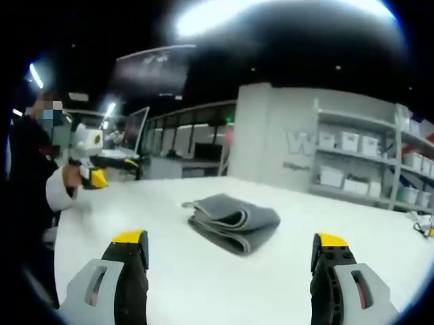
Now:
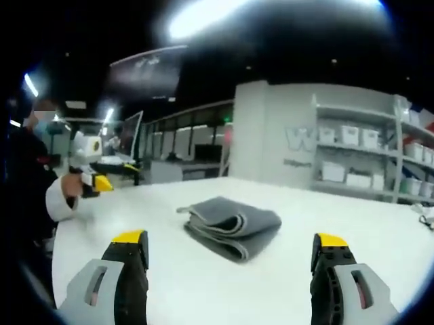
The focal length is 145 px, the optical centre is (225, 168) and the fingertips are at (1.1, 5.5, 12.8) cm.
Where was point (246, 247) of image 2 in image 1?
[249, 241]
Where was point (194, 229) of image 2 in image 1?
[198, 223]
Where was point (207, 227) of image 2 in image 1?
[212, 221]
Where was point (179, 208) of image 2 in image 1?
[184, 203]
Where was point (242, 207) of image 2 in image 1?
[244, 204]
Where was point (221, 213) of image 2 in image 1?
[225, 208]
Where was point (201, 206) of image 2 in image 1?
[206, 202]
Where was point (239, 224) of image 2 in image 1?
[243, 219]
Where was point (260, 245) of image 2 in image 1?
[260, 241]
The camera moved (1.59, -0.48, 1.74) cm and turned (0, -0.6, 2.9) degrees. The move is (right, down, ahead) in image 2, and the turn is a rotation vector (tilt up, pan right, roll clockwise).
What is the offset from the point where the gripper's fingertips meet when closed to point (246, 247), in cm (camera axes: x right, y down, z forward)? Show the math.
Match in image 1: (249, 241)
Lens distortion: too large to triangulate
Depth ~ 22.8 cm
Right of the camera ~ 3.7 cm
Down from the camera ~ 14.0 cm
From the fingertips = (right, down, depth) - fingertips = (3.7, 14.0, 22.8) - (1.1, 5.5, 12.8) = (2.6, 8.5, 10.0) cm
Would closing now pinch that exact spot? no
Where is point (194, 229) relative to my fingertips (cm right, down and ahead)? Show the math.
Match in image 1: (198, 223)
Lens distortion: small
With the camera's turn undone = (198, 223) rotated by (0, 0.6, -2.9) degrees = (202, 224)
Shift in x = 202 - 194 = 8 px, too small to triangulate
Depth ~ 29.6 cm
Right of the camera ~ -7.0 cm
Down from the camera ~ 13.7 cm
From the fingertips = (right, down, depth) - fingertips = (-7.0, 13.7, 29.6) - (1.1, 5.5, 12.8) = (-8.1, 8.2, 16.8) cm
Would closing now pinch that exact spot? no
